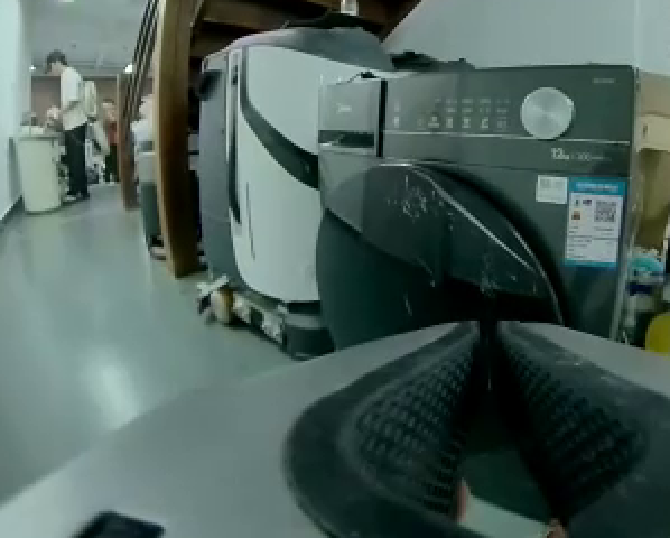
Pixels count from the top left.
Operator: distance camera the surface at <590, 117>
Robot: 287 mm
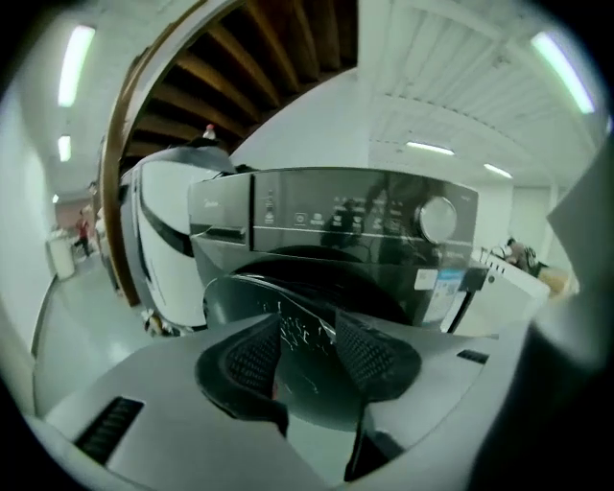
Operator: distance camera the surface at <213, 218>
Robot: 269 mm
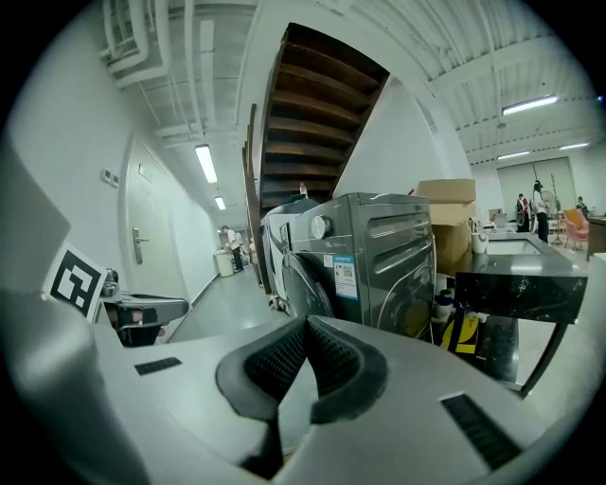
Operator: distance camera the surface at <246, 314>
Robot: 1666 mm
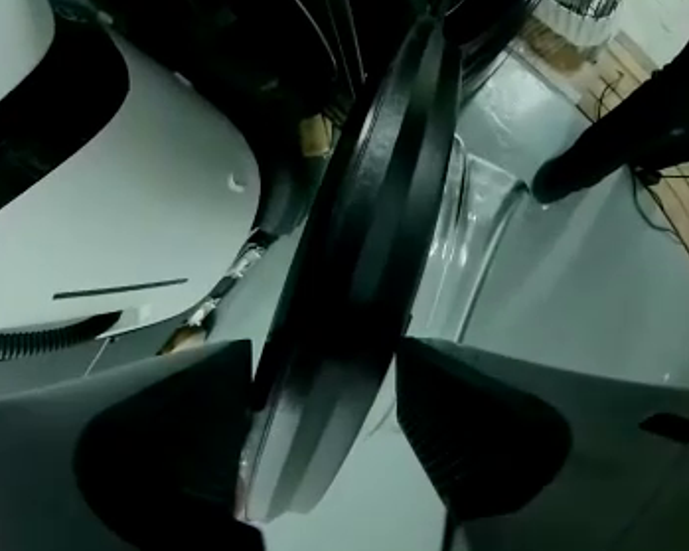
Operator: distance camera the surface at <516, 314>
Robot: 791 mm
